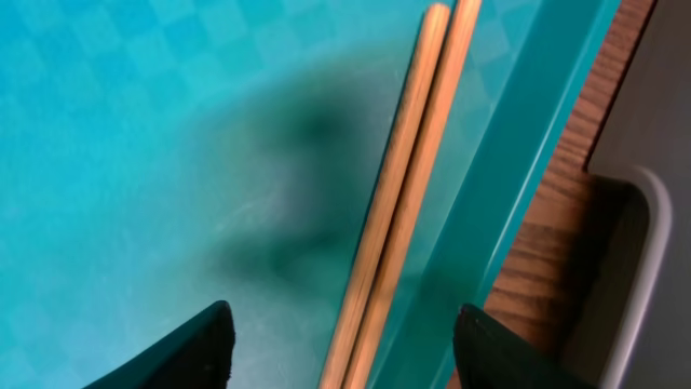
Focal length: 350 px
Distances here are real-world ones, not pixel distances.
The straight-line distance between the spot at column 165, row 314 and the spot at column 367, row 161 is 86 mm.
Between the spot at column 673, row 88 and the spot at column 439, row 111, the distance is 67 mm.
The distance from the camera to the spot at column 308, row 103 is 112 mm.
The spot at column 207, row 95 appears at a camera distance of 111 mm.
